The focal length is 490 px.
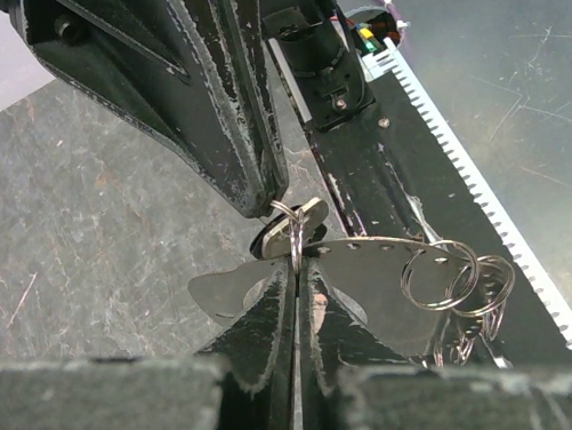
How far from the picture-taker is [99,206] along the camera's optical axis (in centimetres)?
62.0

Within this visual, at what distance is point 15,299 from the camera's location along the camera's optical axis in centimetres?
60.5

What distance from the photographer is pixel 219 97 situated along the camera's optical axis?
4.47 inches

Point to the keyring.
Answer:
(297, 241)

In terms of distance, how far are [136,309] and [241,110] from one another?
17.87 inches

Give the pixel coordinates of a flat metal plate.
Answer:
(365, 287)

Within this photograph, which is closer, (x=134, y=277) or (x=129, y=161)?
(x=134, y=277)

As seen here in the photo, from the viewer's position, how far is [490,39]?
502mm

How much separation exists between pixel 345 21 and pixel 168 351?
418 mm

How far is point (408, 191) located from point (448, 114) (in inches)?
3.63

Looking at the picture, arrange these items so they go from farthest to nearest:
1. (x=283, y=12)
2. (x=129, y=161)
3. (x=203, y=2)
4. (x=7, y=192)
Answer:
(x=7, y=192)
(x=129, y=161)
(x=283, y=12)
(x=203, y=2)

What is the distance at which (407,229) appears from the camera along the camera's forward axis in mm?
447

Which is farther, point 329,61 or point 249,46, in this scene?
point 329,61

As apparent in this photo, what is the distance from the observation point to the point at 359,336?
0.294ft

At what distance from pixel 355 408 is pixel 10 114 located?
35.52 inches

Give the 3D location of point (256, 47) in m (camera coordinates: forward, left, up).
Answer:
(0.117, 0.007, 0.040)

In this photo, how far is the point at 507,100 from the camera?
1.519ft

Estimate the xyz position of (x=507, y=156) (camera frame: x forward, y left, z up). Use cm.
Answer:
(43.9, -20.2, 5.3)

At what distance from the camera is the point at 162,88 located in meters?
0.128
